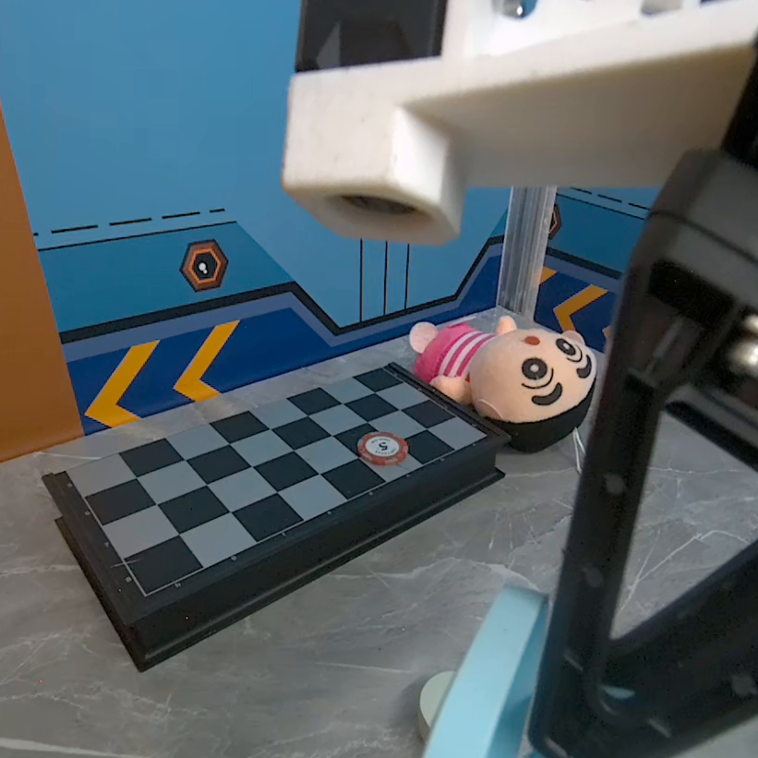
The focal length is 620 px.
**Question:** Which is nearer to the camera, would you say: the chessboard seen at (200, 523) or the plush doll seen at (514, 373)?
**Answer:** The chessboard.

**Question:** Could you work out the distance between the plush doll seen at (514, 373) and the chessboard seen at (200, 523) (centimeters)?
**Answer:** ~28.1 centimetres.

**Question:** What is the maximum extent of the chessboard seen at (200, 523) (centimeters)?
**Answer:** ~31.2 centimetres.

